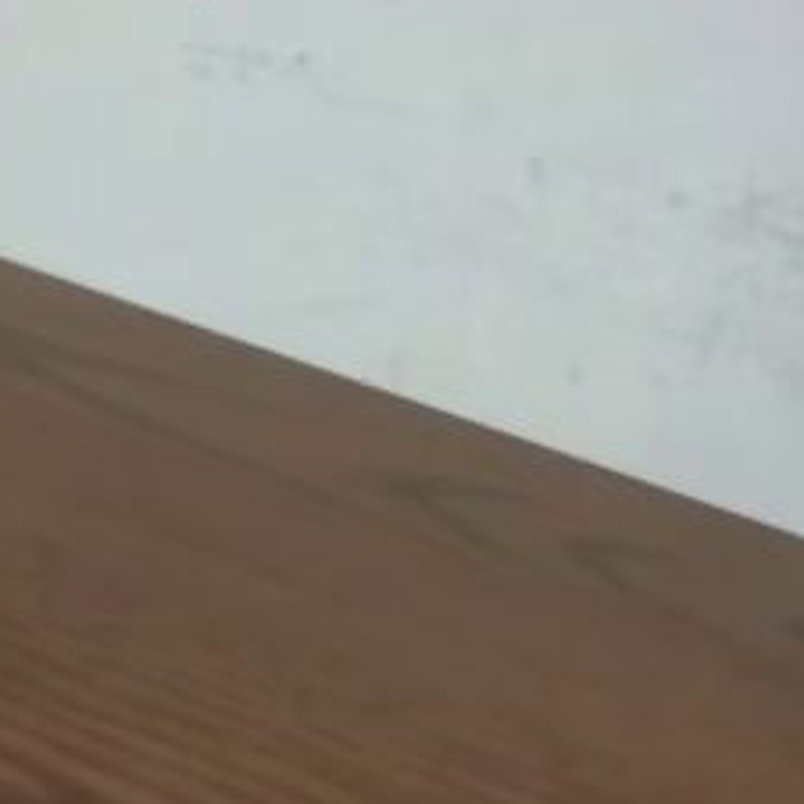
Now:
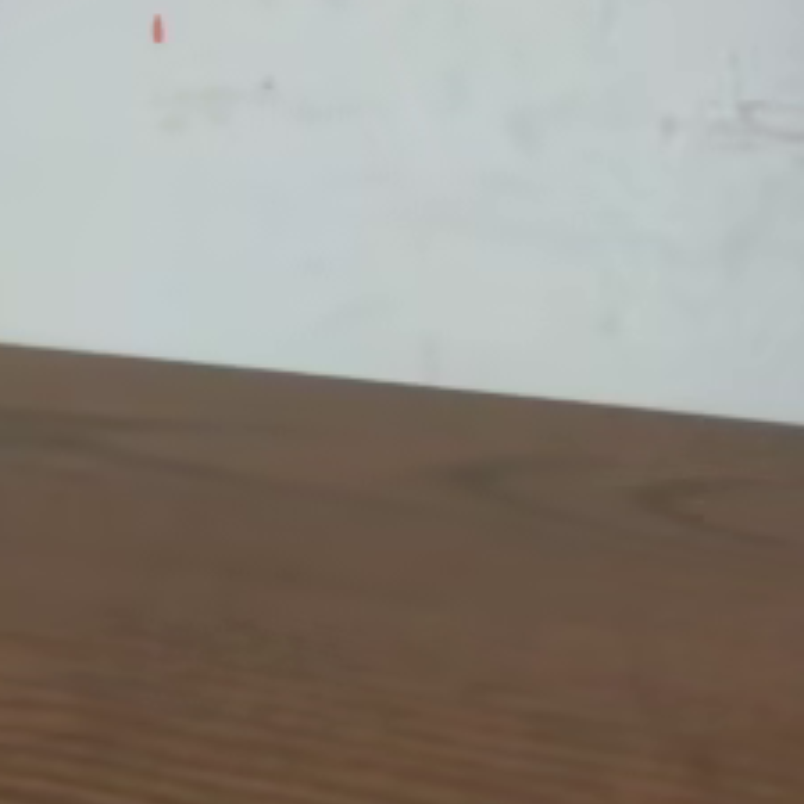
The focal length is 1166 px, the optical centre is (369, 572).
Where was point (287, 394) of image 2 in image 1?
[250, 368]
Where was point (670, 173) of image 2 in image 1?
[668, 244]
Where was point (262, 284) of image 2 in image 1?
[250, 252]
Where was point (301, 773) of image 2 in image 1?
[204, 747]
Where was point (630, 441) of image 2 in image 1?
[573, 491]
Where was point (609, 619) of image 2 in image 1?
[525, 659]
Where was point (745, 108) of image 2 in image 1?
[752, 201]
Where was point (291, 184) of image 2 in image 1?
[302, 161]
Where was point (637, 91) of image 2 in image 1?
[656, 158]
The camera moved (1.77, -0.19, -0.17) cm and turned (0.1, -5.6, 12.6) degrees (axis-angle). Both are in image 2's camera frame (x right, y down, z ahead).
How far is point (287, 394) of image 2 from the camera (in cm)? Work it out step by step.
In image 1: (250, 368)
Lens distortion: small
With the camera's turn undone = (250, 368) rotated by (-0.1, 5.6, -12.6) degrees = (322, 390)
Parallax in x = 322 - 287 = 35 px
Pixels from centre = 322 - 369 = -47 px
Depth = (focal length * move right - pixels from centre * move ahead) / parallax = (1166 * 1.77 - (-47) * (-0.17)) / 35 = (2063.82 - 7.99) / 35 = 2055.83 / 35 = 58.7 cm
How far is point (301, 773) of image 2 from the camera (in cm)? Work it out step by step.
In image 1: (204, 747)
Lens distortion: small
With the camera's turn undone = (204, 747) rotated by (-0.1, 5.6, -12.6) degrees = (360, 767)
Parallax in x = 360 - 301 = 59 px
Pixels from centre = 360 - 369 = -9 px
Depth = (focal length * move right - pixels from centre * move ahead) / parallax = (1166 * 1.77 - (-9) * (-0.17)) / 59 = (2063.82 - 1.53) / 59 = 2062.29 / 59 = 35.0 cm
